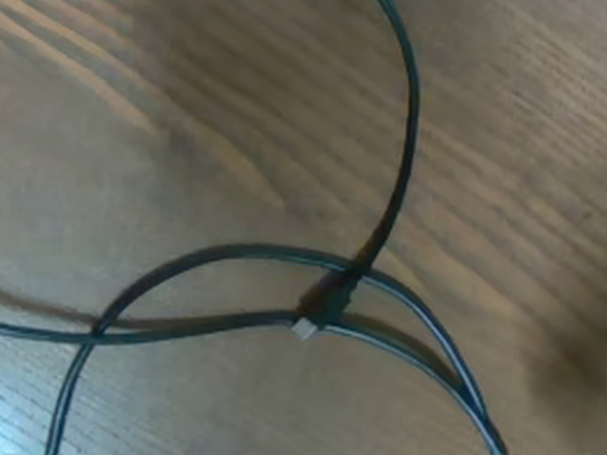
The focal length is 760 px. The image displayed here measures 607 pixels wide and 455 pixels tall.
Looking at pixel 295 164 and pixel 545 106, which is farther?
pixel 545 106

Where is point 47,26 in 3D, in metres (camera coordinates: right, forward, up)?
(-0.110, 0.315, 0.086)

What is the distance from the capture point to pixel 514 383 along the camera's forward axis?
36.0cm

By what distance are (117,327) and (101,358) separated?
1.4 centimetres

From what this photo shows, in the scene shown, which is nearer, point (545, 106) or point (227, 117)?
point (227, 117)

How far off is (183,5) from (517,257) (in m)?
0.190

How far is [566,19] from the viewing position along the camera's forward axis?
378mm

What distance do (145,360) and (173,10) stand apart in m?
0.153

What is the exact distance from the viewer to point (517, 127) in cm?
36.8

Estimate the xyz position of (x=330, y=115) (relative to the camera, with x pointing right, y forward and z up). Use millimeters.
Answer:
(11, 345, 50)

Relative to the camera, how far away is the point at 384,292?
1.136 feet

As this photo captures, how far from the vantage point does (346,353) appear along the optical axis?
0.340 m

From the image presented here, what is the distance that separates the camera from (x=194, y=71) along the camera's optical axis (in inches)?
13.00

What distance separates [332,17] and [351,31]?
1.1 centimetres

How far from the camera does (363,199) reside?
0.346 metres

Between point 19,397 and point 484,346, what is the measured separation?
207 millimetres

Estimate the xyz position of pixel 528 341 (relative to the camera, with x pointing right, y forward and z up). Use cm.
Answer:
(10.2, 36.3, -5.3)

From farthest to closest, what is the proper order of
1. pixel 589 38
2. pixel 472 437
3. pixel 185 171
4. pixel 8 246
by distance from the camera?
pixel 589 38, pixel 472 437, pixel 185 171, pixel 8 246

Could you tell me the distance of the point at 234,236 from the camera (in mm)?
330

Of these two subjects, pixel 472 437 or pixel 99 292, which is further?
pixel 472 437

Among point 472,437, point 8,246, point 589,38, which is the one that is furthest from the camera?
point 589,38

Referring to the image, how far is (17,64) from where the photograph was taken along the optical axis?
31.1 centimetres

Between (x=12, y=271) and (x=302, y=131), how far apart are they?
139mm
